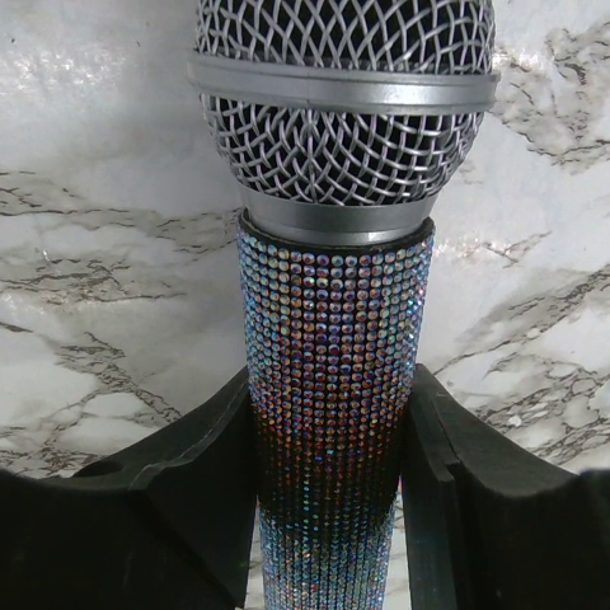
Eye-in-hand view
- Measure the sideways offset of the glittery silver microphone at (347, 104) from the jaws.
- right 0.4cm
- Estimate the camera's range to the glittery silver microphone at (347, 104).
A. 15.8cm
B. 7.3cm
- B.
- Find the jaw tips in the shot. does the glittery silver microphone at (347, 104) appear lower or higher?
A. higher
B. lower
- A.
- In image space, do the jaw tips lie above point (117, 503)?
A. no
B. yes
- B.
